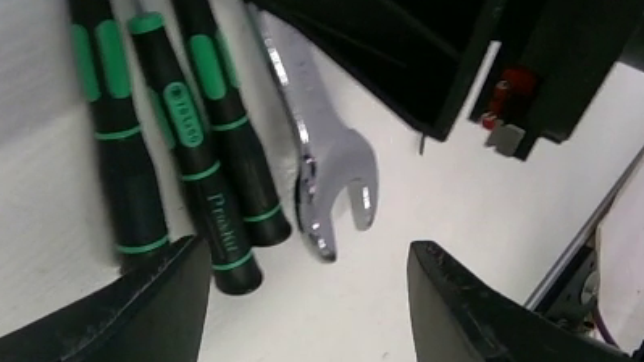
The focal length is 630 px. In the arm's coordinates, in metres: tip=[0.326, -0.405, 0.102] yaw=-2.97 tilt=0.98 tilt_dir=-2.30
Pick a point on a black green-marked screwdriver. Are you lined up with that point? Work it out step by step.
Black green-marked screwdriver: at (247, 168)
Where the gripper would land if lowered straight down: (161, 192)
Error right in the image ≈ 0.032 m
Error up in the image ≈ 0.001 m
Image right, in the arm's axes = (cos(yaw), sin(yaw)) = (cos(-2.97), sin(-2.97)) = (-0.985, -0.171)
Image up, in the arm's axes = (-sin(yaw), cos(yaw)) = (0.171, -0.985)
Move = error right × image right + error up × image up = 0.032 × (-0.985, -0.171) + 0.001 × (0.171, -0.985) = (-0.031, -0.006) m
New position = tip + move = (0.326, -0.405) + (-0.031, -0.006) = (0.295, -0.411) m
Length of the move = √((-0.031)² + (-0.006)²) = 0.032 m
Lined up (within 0.02 m)? 0.032 ≥ 0.02, so no
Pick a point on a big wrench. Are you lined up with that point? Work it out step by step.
Big wrench: at (336, 157)
Where the gripper would land if lowered straight down: (161, 192)
Error right in the image ≈ 0.084 m
Error up in the image ≈ -0.009 m (as if seen from straight overhead; perspective puts the point's pixel above the landing spot)
Image right, in the arm's axes = (cos(yaw), sin(yaw)) = (cos(-2.97), sin(-2.97)) = (-0.985, -0.171)
Image up, in the arm's axes = (-sin(yaw), cos(yaw)) = (0.171, -0.985)
Move = error right × image right + error up × image up = 0.084 × (-0.985, -0.171) + (-0.009) × (0.171, -0.985) = (-0.084, -0.005) m
New position = tip + move = (0.326, -0.405) + (-0.084, -0.005) = (0.242, -0.410) m
Length of the move = √((-0.084)² + (-0.005)²) = 0.084 m
Lined up (within 0.02 m)? 0.084 ≥ 0.02, so no
